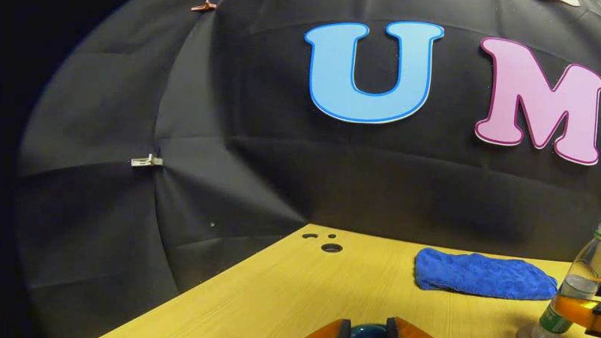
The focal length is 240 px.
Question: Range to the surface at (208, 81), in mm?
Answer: That's 690 mm.

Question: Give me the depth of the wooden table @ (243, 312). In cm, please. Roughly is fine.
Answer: Approximately 31 cm.

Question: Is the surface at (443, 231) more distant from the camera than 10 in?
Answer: yes

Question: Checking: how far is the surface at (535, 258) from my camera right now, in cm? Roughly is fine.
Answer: Roughly 36 cm.

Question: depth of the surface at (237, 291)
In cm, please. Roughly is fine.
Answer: Somewhere near 38 cm.

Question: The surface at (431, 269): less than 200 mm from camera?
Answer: no

